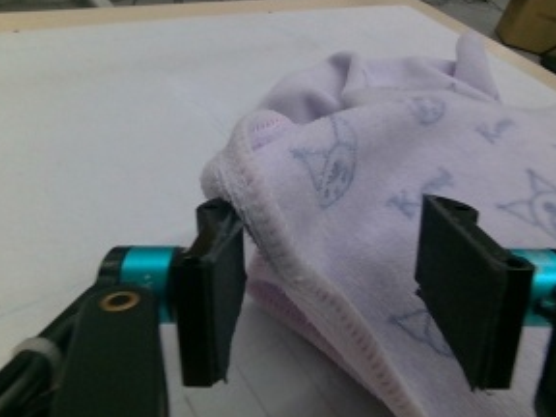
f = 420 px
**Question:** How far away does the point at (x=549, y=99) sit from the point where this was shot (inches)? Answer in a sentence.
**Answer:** Relative to the camera, the point at (x=549, y=99) sits at a depth of 14.3 inches.

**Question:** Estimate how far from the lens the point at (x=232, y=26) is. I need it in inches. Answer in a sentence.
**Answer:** From the lens, the point at (x=232, y=26) is about 13.5 inches away.

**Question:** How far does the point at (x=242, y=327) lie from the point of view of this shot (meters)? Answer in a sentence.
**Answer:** Measured from the camera, the point at (x=242, y=327) is 0.157 meters away.

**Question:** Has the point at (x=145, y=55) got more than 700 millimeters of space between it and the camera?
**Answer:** No.

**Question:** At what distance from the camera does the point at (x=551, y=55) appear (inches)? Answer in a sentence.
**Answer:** The z-distance from the camera to the point at (x=551, y=55) is 92.9 inches.

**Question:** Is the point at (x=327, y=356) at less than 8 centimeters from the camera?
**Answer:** No.

